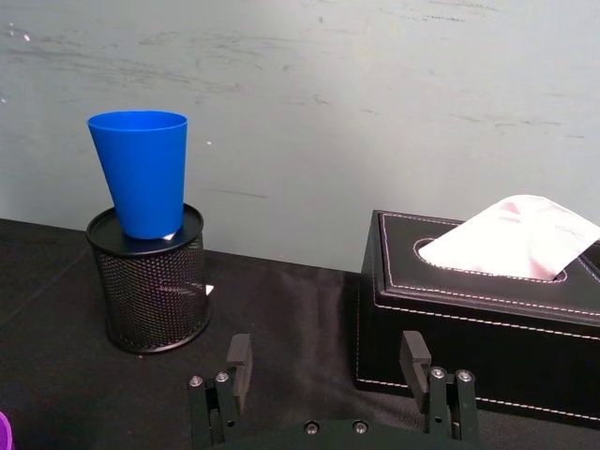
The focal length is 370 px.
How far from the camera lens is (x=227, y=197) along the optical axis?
2.316ft

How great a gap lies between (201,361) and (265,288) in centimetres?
10.6

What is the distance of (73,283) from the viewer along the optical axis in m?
0.363

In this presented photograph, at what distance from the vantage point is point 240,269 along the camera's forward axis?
1.323 feet

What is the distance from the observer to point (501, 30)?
0.504 metres

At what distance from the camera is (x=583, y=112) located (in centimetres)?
53.5

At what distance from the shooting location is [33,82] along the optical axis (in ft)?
2.179

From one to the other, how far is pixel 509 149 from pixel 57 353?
2.086ft

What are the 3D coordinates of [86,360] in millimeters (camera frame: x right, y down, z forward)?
(-166, 105, 285)

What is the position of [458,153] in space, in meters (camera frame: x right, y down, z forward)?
(0.258, -0.117, 0.594)

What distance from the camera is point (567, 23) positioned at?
48.8 cm

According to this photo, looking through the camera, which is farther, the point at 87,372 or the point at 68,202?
the point at 68,202

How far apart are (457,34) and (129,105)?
544 millimetres

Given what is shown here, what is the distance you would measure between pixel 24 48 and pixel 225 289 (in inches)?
23.99

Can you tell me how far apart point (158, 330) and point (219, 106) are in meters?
0.441

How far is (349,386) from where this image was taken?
284 mm

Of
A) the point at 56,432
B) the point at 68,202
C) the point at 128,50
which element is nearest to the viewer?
the point at 56,432

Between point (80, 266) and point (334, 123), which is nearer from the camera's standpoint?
point (80, 266)

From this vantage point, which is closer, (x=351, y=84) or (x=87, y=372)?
(x=87, y=372)

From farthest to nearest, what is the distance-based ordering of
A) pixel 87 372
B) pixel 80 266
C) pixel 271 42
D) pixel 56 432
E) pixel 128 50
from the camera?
pixel 128 50
pixel 271 42
pixel 80 266
pixel 87 372
pixel 56 432

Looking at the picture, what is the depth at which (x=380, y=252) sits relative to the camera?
0.289m

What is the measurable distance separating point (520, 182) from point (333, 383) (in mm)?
498

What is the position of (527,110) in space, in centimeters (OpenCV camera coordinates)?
(34.0, -17.2, 54.6)
